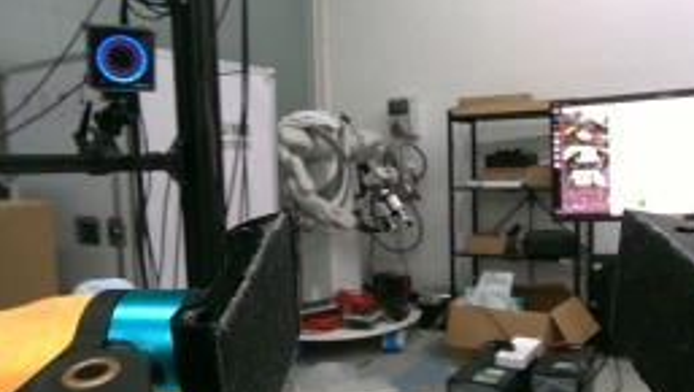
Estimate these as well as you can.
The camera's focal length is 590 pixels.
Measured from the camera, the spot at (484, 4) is 3.43 m away.
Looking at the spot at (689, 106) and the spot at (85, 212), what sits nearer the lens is the spot at (689, 106).
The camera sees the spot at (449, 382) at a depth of 1.64 m.
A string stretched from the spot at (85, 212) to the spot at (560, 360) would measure 1.76 m.
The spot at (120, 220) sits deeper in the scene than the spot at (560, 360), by 0.33 m.
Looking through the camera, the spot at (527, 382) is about 1.72 m away.
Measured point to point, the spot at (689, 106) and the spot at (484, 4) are 2.05 m apart.
